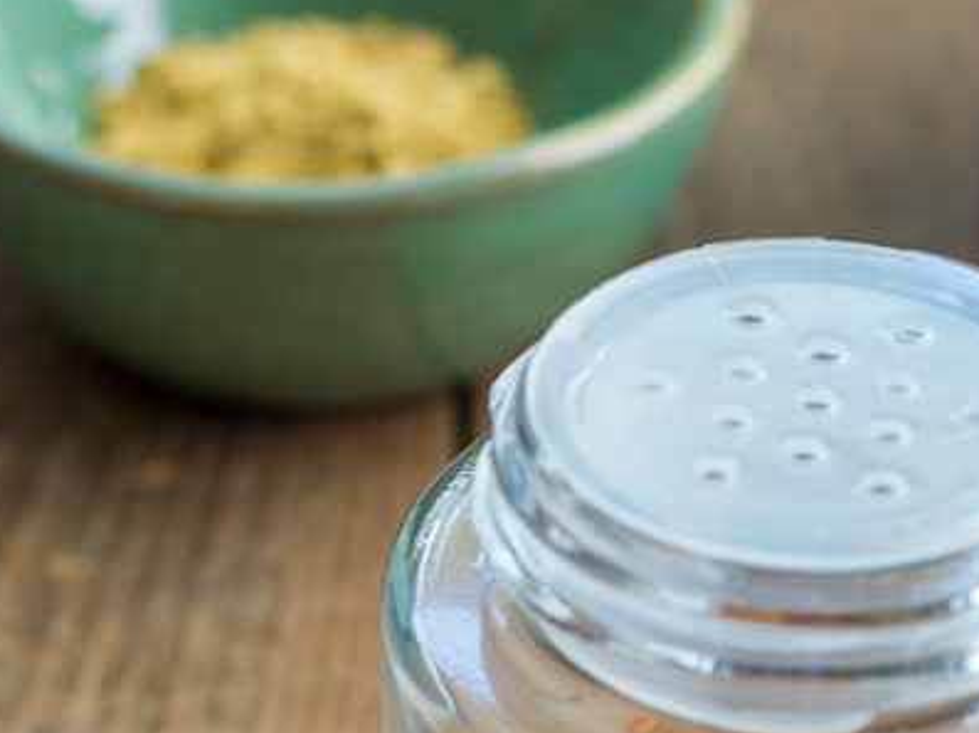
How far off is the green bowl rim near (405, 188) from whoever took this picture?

334 mm

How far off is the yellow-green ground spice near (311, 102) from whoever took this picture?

360 mm

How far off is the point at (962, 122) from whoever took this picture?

398 mm

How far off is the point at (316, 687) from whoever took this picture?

330 mm

